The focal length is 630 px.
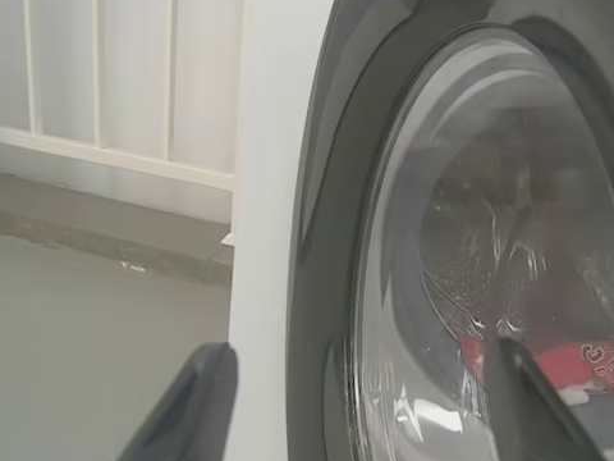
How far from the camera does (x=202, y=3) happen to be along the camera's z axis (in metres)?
1.218

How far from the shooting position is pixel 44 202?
5.086ft

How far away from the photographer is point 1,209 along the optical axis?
4.984 ft

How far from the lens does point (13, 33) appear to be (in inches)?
54.38

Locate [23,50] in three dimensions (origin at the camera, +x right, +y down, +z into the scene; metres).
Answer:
(-0.606, -0.387, 1.392)

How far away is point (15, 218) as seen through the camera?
1510 millimetres

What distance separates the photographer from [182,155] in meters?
1.381

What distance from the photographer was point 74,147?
4.744 feet

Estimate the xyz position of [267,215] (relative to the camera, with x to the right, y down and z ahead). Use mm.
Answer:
(-30, -11, 508)

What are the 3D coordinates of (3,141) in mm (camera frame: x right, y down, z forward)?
(-702, -206, 1503)

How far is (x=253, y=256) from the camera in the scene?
52.2cm

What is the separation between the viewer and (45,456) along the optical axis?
34.14 inches
